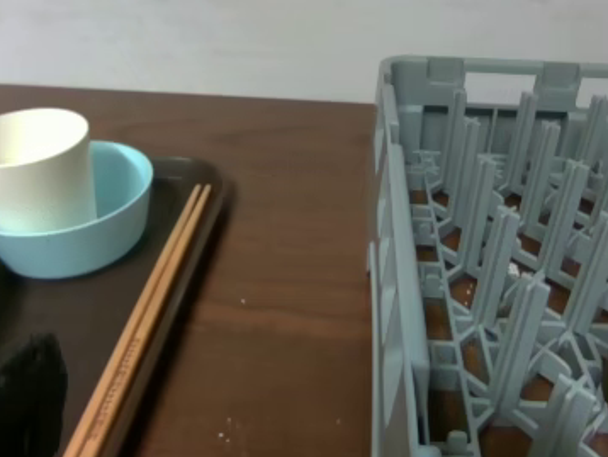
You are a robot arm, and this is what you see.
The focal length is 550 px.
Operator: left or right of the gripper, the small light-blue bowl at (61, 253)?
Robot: left
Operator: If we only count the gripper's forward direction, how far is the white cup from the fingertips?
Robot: about 210 millimetres
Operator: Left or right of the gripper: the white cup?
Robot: left
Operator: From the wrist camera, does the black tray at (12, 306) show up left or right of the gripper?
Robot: left
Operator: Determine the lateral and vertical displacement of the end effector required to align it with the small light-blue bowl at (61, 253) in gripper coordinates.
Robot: left 167 millimetres and down 117 millimetres
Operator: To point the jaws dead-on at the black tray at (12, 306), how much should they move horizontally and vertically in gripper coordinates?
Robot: left 193 millimetres and down 141 millimetres
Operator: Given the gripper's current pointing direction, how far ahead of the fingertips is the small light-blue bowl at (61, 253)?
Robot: about 218 millimetres
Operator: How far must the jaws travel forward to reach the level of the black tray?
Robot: about 197 millimetres
